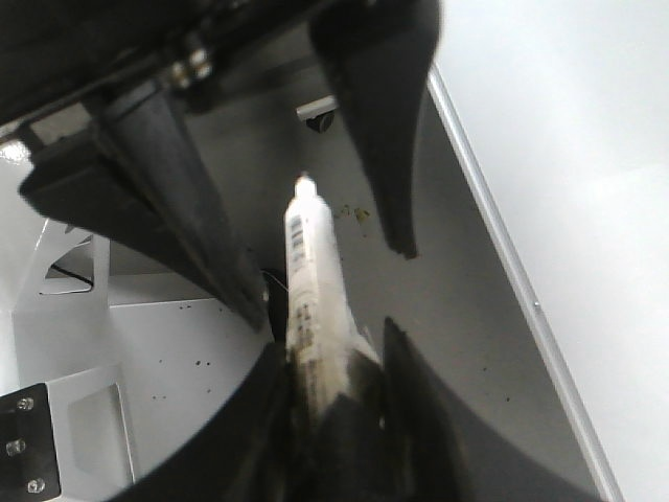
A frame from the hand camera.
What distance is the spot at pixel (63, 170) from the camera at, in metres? 0.114 m
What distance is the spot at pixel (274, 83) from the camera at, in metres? 1.304 m
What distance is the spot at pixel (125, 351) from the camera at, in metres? 0.583 m
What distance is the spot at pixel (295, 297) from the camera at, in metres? 0.132 m
